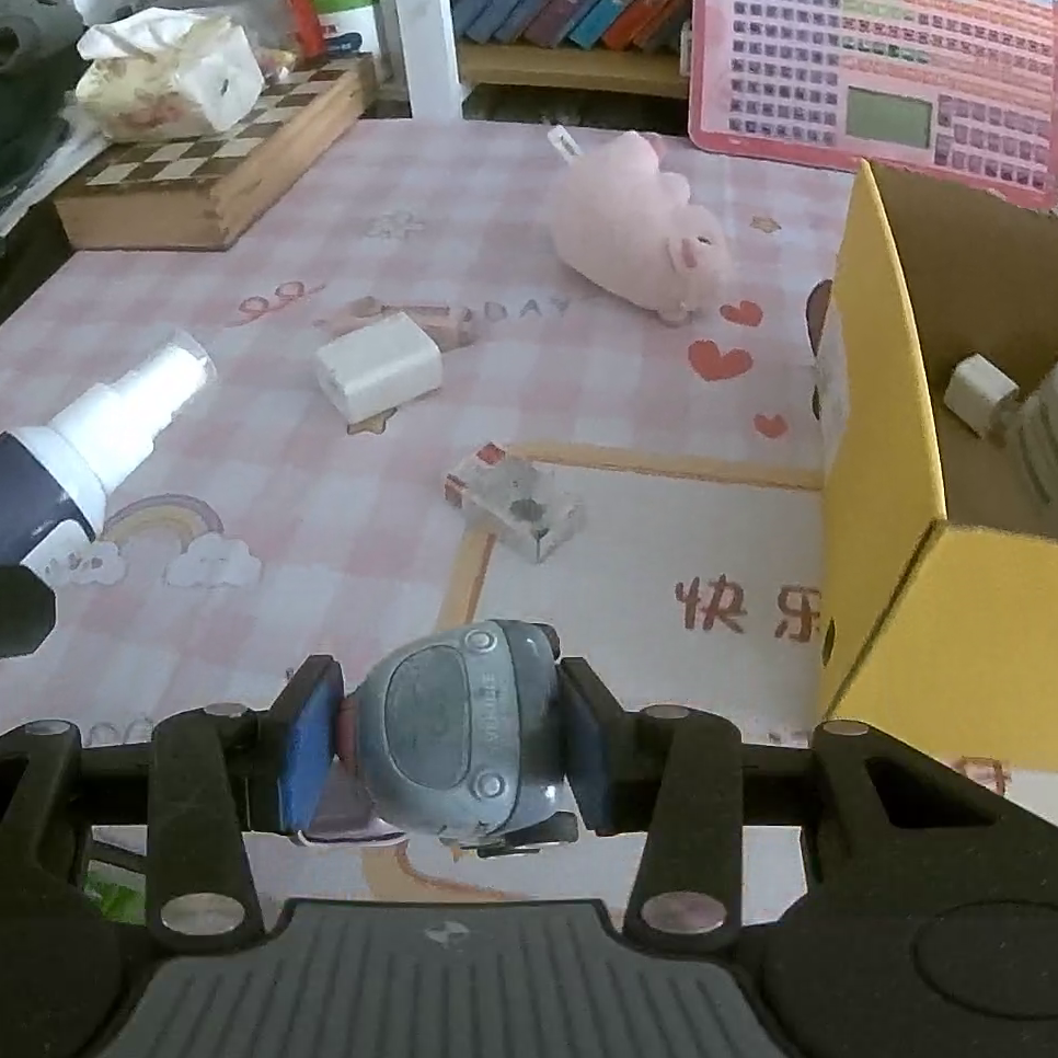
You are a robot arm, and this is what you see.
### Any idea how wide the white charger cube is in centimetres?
5.7 cm

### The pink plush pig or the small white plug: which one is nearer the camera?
The small white plug

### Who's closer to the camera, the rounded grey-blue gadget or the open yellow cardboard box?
The rounded grey-blue gadget

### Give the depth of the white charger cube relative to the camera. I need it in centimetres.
38.2 cm

